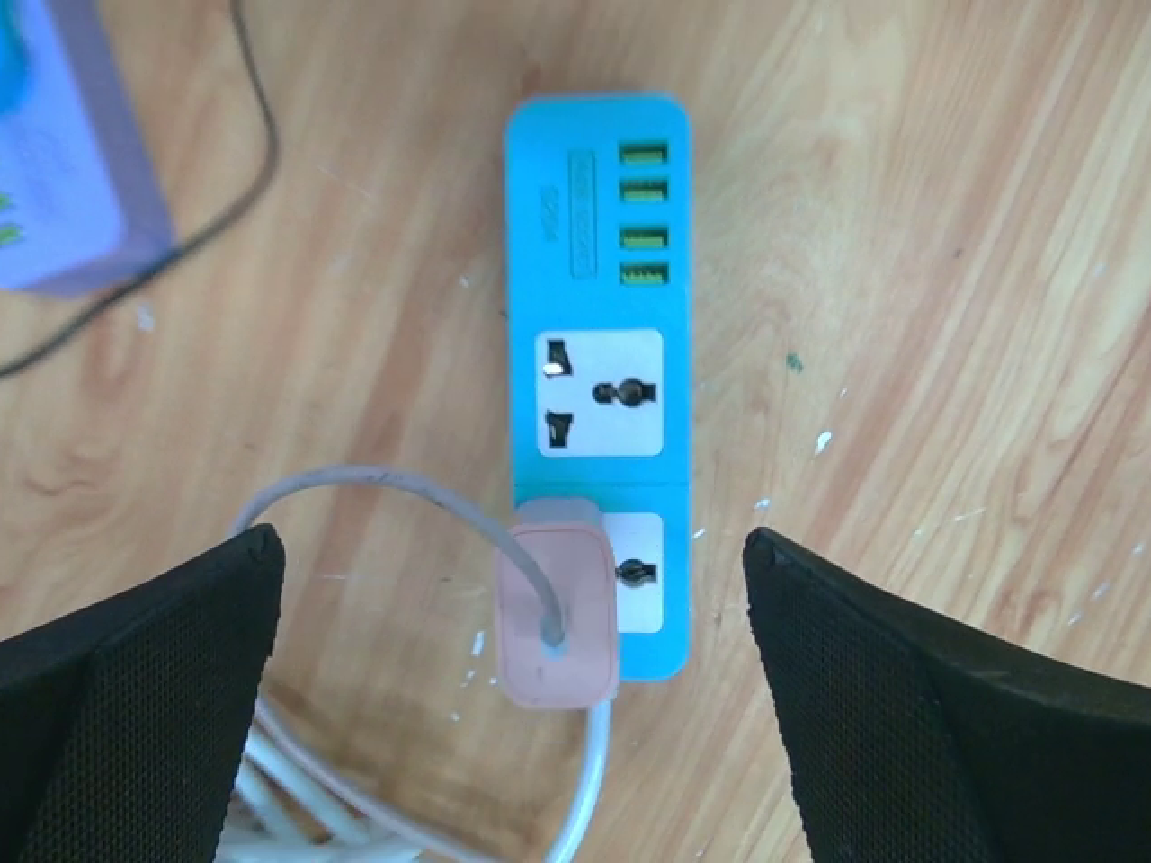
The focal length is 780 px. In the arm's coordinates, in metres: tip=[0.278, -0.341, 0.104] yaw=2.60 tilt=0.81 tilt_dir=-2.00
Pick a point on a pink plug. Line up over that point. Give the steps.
Pink plug: pixel (558, 678)
Where the gripper would land: (528, 505)
Gap right in the image ≈ 0.009 m
Gap up in the image ≈ -0.037 m
Image right, in the arm's axes = (cos(yaw), sin(yaw)) = (cos(2.60), sin(2.60)) = (-0.857, 0.516)
Image up, in the arm's axes = (-sin(yaw), cos(yaw)) = (-0.516, -0.857)
Move = gap right * image right + gap up * image up = 0.009 * (-0.857, 0.516) + (-0.037) * (-0.516, -0.857) = (0.011, 0.036) m
New position = tip + move = (0.278, -0.341) + (0.011, 0.036) = (0.289, -0.305) m
Length of the move = sqrt(0.011^2 + 0.036^2) = 0.038 m
Lined up to begin with (within 0.02 m)? 0.038 >= 0.02, so no
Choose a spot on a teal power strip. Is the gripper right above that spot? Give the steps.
Teal power strip: pixel (596, 148)
Where the gripper would land: (528, 505)
Gap right in the image ≈ 0.013 m
Gap up in the image ≈ 0.092 m
Image right, in the arm's axes = (cos(yaw), sin(yaw)) = (cos(2.60), sin(2.60)) = (-0.857, 0.516)
Image up, in the arm's axes = (-sin(yaw), cos(yaw)) = (-0.516, -0.857)
Move = gap right * image right + gap up * image up = 0.013 * (-0.857, 0.516) + 0.092 * (-0.516, -0.857) = (-0.059, -0.072) m
New position = tip + move = (0.278, -0.341) + (-0.059, -0.072) = (0.219, -0.413) m
Length of the move = sqrt((-0.059)^2 + (-0.072)^2) = 0.093 m
Lined up (within 0.02 m)? 0.093 >= 0.02, so no
